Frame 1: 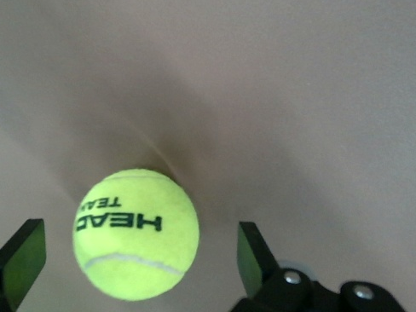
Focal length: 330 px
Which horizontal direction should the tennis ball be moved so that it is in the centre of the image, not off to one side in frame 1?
Right
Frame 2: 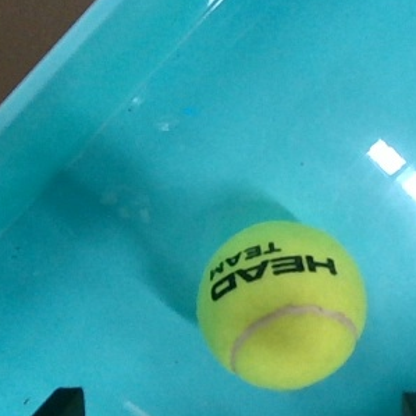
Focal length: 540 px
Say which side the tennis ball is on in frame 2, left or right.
Right
